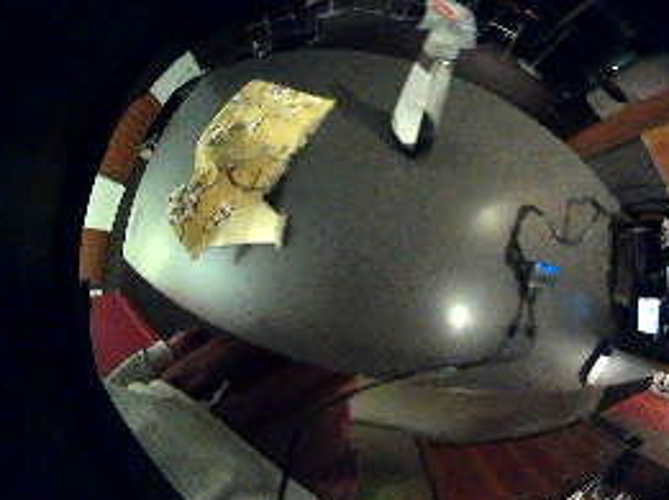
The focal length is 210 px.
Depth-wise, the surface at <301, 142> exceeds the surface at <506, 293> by 8.5 cm.
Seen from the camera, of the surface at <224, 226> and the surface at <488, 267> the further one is the surface at <224, 226>.
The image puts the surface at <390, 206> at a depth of 30.8 cm.
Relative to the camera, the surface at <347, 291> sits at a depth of 30.5 cm.
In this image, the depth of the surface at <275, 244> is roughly 33.3 cm.
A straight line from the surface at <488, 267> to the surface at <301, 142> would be 37.8 cm long.
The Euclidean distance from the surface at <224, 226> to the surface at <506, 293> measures 47.2 cm.
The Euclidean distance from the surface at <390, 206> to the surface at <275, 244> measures 18.8 cm.
